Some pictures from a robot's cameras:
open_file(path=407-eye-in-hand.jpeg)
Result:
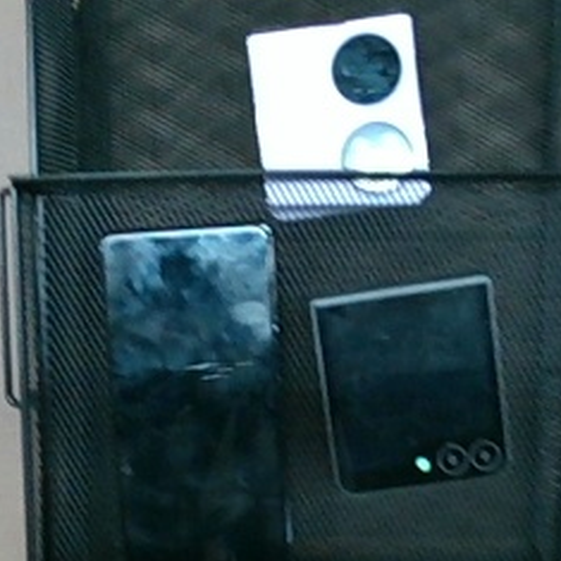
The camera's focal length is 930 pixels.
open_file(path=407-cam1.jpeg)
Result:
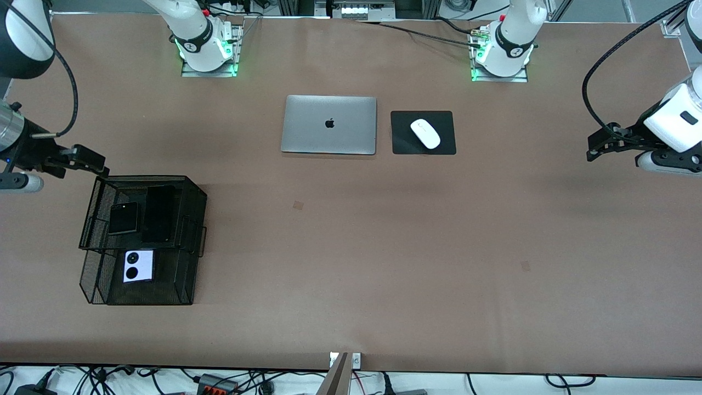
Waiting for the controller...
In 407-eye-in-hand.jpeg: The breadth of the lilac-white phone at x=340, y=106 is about 7.6 cm.
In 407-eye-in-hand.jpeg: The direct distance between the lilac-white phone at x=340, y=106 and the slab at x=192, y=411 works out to 15.3 cm.
